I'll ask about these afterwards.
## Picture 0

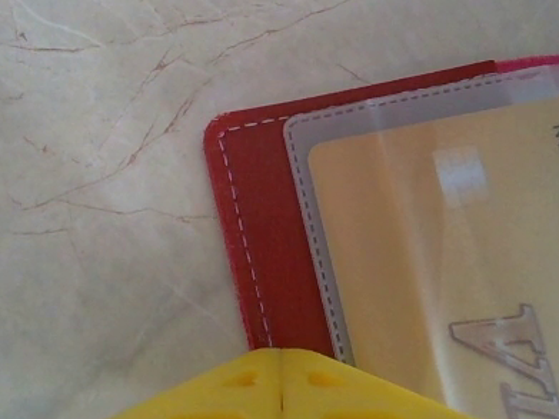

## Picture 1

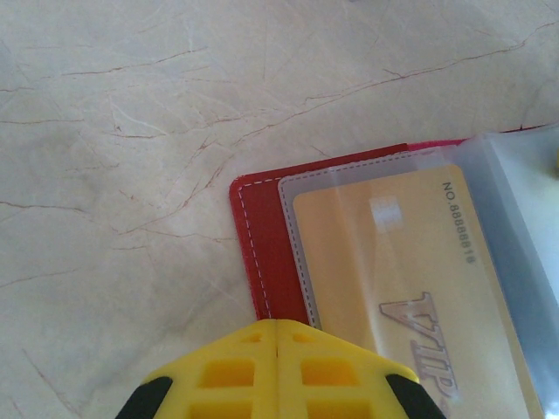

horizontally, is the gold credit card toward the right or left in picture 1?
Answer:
right
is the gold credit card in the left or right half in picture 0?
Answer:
right
